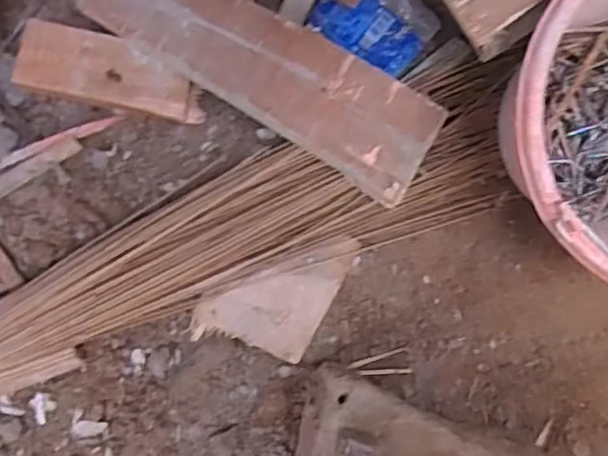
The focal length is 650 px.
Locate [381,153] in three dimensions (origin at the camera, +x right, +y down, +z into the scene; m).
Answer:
(0.064, -0.061, 0.526)

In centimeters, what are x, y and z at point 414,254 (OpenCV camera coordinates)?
(10.0, 2.3, 58.2)

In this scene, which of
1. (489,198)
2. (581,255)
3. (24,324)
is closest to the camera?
(581,255)

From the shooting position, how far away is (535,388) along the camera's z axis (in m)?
0.616

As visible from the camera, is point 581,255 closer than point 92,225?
Yes

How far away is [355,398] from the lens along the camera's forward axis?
0.497 m

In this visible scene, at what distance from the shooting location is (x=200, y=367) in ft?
1.885

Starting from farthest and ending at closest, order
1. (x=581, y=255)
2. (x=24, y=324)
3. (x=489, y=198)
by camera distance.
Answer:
(x=489, y=198), (x=24, y=324), (x=581, y=255)

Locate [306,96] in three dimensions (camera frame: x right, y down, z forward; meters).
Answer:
(0.002, -0.108, 0.527)

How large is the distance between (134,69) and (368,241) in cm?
24.7

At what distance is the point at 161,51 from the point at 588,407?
514mm

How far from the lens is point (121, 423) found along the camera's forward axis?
23.12 inches

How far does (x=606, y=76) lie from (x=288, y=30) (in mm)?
272

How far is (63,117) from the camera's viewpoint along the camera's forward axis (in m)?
0.579

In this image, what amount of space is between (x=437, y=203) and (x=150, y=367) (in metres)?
0.298

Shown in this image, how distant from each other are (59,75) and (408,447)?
1.341ft

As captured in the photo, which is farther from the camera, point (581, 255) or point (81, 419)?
point (81, 419)

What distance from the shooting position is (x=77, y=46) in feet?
1.754

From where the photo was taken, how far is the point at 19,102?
568 mm

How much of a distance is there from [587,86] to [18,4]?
0.496m

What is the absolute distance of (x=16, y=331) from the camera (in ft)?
1.736

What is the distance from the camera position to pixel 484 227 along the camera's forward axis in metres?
0.585

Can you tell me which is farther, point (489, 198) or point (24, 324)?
point (489, 198)
